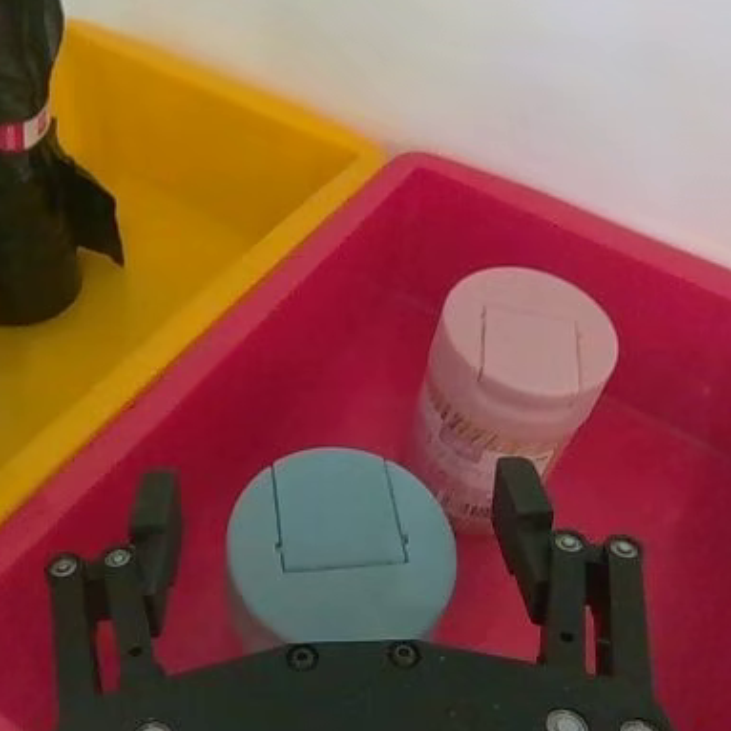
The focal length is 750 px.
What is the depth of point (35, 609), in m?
0.177
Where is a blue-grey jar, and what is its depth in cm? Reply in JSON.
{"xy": [340, 552], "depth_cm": 15.6}
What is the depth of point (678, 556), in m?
0.251
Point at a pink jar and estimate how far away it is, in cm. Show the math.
Position in the image: (518, 367)
Edge pixels: (429, 361), (575, 434)
Size in pixels = sqrt((575 - 429)**2 + (434 - 361)**2) = 163 px
Physical size ~ 4.6 cm
Distance = focal length * physical size / size in pixels = 750 * 4.6 / 163 = 21.2 cm
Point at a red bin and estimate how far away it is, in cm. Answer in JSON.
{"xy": [686, 667], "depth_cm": 22.4}
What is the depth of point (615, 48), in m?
0.243
